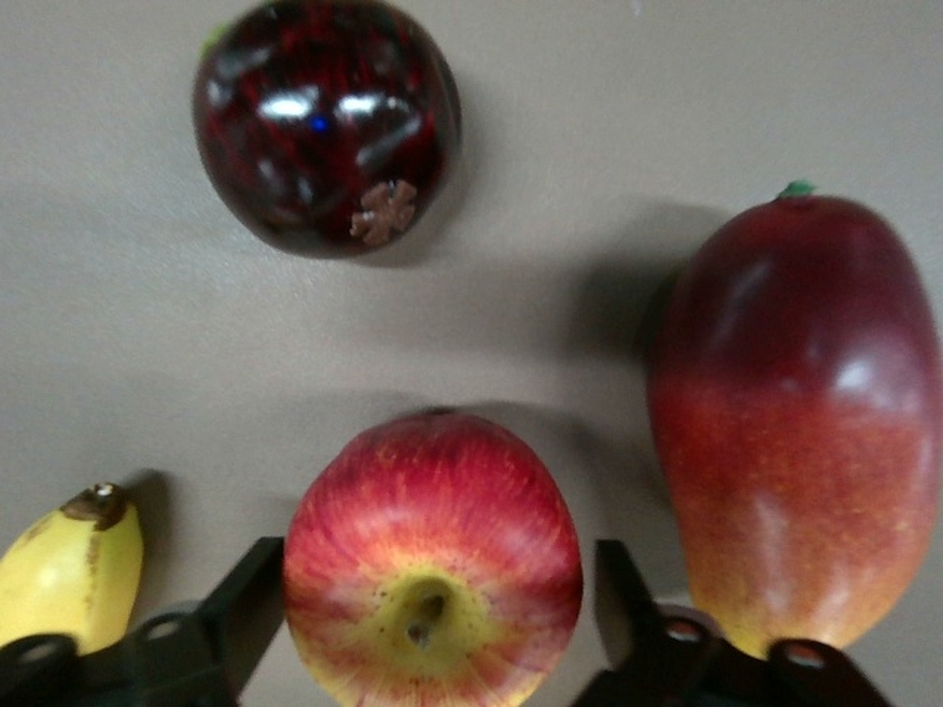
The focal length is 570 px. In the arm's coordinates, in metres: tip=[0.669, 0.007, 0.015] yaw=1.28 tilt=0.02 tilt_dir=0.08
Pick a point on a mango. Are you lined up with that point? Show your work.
Mango: at (796, 427)
Where the gripper would land: (440, 575)
Error right in the image ≈ 0.079 m
Error up in the image ≈ 0.051 m
Image right, in the arm's axes = (cos(yaw), sin(yaw)) = (cos(1.28), sin(1.28)) = (0.287, 0.958)
Image up, in the arm's axes = (-sin(yaw), cos(yaw)) = (-0.958, 0.287)
Move = error right * image right + error up * image up = 0.079 * (0.287, 0.958) + 0.051 * (-0.958, 0.287) = (-0.026, 0.090) m
Target = tip + move = (0.669, 0.007) + (-0.026, 0.090) = (0.643, 0.097) m
Length of the move = sqrt((-0.026)^2 + 0.090^2) = 0.094 m
Lined up (within 0.02 m)? 0.094 >= 0.02, so no
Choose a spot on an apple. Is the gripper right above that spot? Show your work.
Apple: at (430, 560)
Where the gripper would land: (440, 575)
Error right in the image ≈ 0.001 m
Error up in the image ≈ 0.027 m
Image right, in the arm's axes = (cos(yaw), sin(yaw)) = (cos(1.28), sin(1.28)) = (0.287, 0.958)
Image up, in the arm's axes = (-sin(yaw), cos(yaw)) = (-0.958, 0.287)
Move = error right * image right + error up * image up = 0.001 * (0.287, 0.958) + 0.027 * (-0.958, 0.287) = (-0.026, 0.009) m
Target = tip + move = (0.669, 0.007) + (-0.026, 0.009) = (0.643, 0.016) m
Length of the move = sqrt((-0.026)^2 + 0.009^2) = 0.028 m
Lined up (within 0.02 m)? 0.028 >= 0.02, so no
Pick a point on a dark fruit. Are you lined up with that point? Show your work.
Dark fruit: at (326, 124)
Where the gripper would land: (440, 575)
Error right in the image ≈ -0.018 m
Error up in the image ≈ 0.116 m
Image right, in the arm's axes = (cos(yaw), sin(yaw)) = (cos(1.28), sin(1.28)) = (0.287, 0.958)
Image up, in the arm's axes = (-sin(yaw), cos(yaw)) = (-0.958, 0.287)
Move = error right * image right + error up * image up = -0.018 * (0.287, 0.958) + 0.116 * (-0.958, 0.287) = (-0.116, 0.016) m
Target = tip + move = (0.669, 0.007) + (-0.116, 0.016) = (0.553, 0.023) m
Length of the move = sqrt((-0.116)^2 + 0.016^2) = 0.117 m
Lined up (within 0.02 m)? 0.117 >= 0.02, so no
